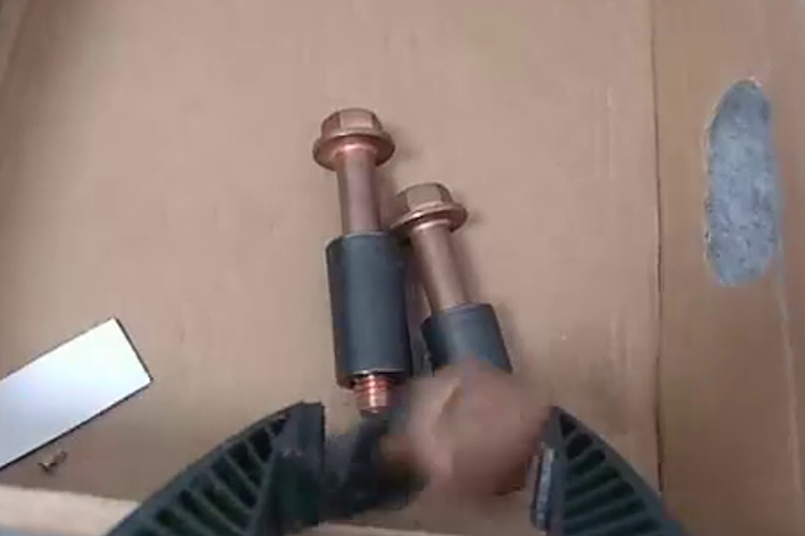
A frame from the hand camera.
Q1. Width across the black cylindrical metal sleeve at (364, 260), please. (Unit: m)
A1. 0.017 m

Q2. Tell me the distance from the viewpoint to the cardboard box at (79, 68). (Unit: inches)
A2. 8.3 in

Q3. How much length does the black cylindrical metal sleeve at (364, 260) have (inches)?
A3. 1.3 in

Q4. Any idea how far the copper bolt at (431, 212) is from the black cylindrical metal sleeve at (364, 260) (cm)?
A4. 2.1 cm

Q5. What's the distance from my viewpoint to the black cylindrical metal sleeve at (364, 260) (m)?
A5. 0.188 m

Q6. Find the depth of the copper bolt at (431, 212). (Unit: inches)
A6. 7.6 in

